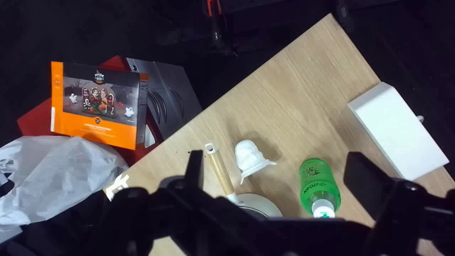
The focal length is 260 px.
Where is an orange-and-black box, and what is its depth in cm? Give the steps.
Position in the image: (98, 109)
Edge pixels: (92, 140), (102, 67)
Apparent span = √((102 − 92)² + (140 − 67)²) = 74 px
Physical span ≈ 25.0 cm
Depth = focal length × physical span ÷ apparent span = 260 × 25.0 ÷ 74 = 87.8 cm
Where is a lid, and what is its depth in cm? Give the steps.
Position in the image: (322, 209)
Edge pixels: (311, 208), (333, 208)
Apparent span = 333 − 311 = 22 px
Physical span ≈ 3.3 cm
Depth = focal length × physical span ÷ apparent span = 260 × 3.3 ÷ 22 = 39.0 cm
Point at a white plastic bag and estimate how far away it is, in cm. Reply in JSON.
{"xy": [62, 167], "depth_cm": 80.1}
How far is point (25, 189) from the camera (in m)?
0.736
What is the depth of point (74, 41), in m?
1.563
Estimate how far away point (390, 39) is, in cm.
117.0
